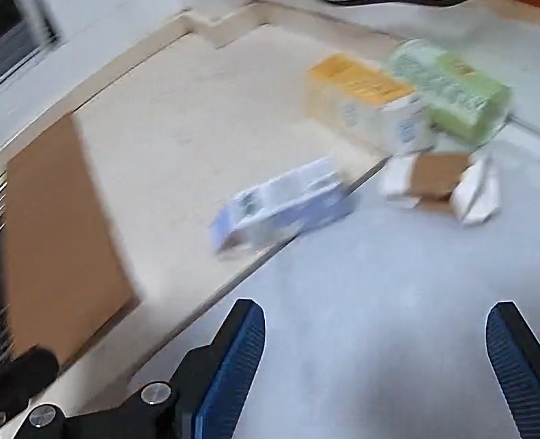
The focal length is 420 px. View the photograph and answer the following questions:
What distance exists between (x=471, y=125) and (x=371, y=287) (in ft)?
0.485

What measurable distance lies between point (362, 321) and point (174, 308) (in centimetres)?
15.2

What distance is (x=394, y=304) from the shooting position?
26.7 centimetres

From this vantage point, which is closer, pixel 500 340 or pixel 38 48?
pixel 500 340

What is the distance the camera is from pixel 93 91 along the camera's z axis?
696mm

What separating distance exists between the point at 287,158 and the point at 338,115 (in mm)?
62

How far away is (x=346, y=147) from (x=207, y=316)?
192mm

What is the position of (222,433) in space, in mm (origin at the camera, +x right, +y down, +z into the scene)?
(-12, 45, 81)

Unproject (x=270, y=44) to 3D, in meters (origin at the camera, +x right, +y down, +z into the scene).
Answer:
(-0.009, -0.246, 0.557)

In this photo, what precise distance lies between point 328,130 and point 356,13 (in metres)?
0.140

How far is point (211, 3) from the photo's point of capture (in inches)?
23.14

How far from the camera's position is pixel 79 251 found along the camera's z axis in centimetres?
40.8

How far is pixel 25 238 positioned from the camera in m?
0.469

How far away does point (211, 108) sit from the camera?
496 millimetres

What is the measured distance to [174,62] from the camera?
0.635 meters

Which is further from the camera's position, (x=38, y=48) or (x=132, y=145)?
(x=38, y=48)

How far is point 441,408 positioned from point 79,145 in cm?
56.2

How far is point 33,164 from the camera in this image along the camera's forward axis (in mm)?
594

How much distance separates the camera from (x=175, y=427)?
7.5cm

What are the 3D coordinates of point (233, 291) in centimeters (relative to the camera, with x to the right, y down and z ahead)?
(-2.9, 5.5, 32.0)

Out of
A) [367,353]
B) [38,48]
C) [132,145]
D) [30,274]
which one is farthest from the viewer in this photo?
[38,48]

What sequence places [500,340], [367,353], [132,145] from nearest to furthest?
[500,340] < [367,353] < [132,145]

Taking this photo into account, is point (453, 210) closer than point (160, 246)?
Yes
